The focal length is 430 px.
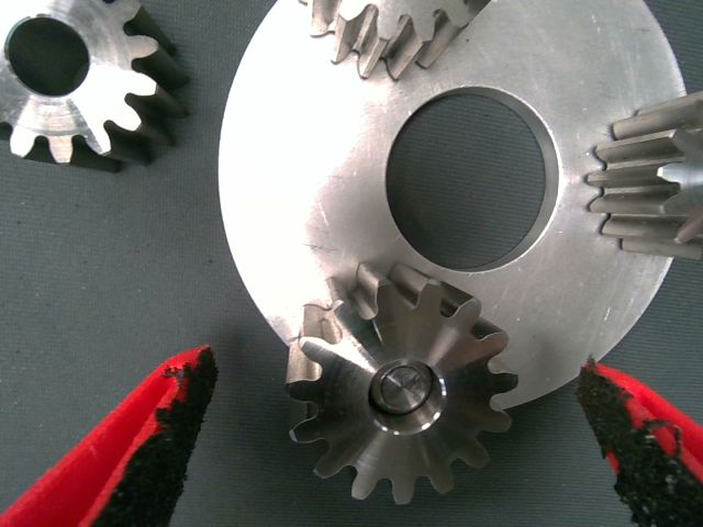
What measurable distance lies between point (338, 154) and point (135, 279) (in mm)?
66

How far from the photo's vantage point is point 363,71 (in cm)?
10.7

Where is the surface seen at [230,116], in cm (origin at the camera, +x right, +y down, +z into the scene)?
(-3.2, -3.8, 10.7)

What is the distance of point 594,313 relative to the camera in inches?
5.25

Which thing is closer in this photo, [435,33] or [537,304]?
[435,33]

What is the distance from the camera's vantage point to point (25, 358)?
0.118 meters

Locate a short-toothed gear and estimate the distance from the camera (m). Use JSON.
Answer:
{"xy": [400, 402], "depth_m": 0.095}

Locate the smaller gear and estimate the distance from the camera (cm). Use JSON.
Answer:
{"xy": [70, 78], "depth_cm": 9.3}

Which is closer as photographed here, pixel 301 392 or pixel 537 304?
pixel 301 392

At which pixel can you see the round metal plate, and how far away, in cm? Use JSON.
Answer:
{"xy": [330, 197], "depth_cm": 11.4}

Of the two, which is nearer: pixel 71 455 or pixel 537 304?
pixel 71 455

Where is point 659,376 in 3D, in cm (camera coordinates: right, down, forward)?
(10.6, 3.8, 14.9)

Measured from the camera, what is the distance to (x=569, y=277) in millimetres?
130

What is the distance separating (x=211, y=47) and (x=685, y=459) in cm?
13.4

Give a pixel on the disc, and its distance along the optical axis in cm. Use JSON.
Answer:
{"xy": [286, 197], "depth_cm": 11.2}

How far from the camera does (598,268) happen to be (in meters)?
0.131

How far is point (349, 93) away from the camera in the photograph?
0.110m

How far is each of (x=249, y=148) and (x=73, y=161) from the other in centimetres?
3.9

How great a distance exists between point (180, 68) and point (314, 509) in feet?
0.447

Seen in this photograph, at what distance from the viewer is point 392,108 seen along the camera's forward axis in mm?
112

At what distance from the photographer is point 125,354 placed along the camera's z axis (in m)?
0.122
